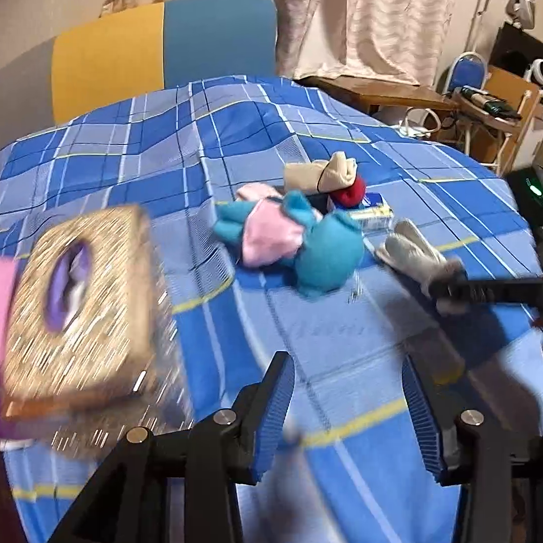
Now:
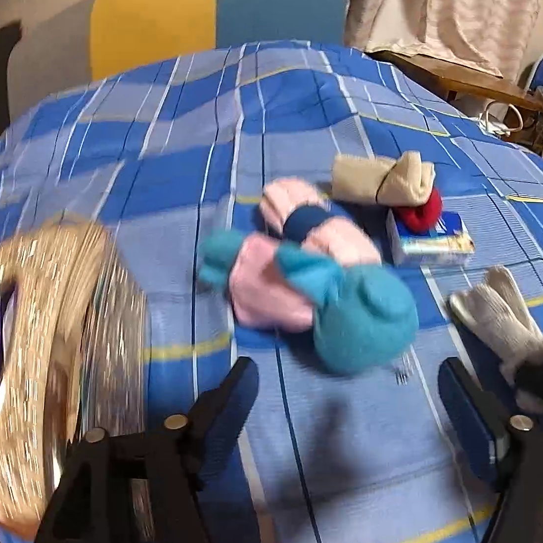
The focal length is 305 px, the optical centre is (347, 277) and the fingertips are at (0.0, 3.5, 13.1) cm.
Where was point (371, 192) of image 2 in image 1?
[313, 185]
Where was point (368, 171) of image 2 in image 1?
[309, 171]
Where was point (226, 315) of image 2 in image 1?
[227, 266]
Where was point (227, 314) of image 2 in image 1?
[227, 265]
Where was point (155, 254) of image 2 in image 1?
[161, 244]
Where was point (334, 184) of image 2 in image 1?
[285, 183]
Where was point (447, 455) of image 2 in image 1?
[398, 341]
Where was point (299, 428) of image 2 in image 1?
[292, 332]
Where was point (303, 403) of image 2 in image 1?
[291, 316]
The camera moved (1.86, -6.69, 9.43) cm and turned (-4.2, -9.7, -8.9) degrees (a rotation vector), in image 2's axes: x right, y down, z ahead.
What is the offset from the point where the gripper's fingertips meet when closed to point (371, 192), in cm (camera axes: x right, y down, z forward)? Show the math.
Same point in image 1: (313, 185)
Lens distortion: too large to triangulate
Depth by eye ~ 26.5 cm
Right of the camera ~ 2.1 cm
Down from the camera ~ -7.6 cm
From the fingertips = (right, down, depth) - fingertips = (2.1, -7.6, 26.5) - (0.0, 3.5, 13.1) = (2.1, -11.1, 13.4) cm
Between the fingers? no
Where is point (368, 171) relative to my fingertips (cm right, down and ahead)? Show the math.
Same point in image 1: (309, 171)
Lens distortion: too large to triangulate
Depth by eye ~ 26.7 cm
Right of the camera ~ 1.9 cm
Down from the camera ~ -9.7 cm
From the fingertips = (right, down, depth) - fingertips = (1.9, -9.7, 26.7) - (0.0, 3.5, 13.1) = (1.9, -13.2, 13.6) cm
Between the fingers? no
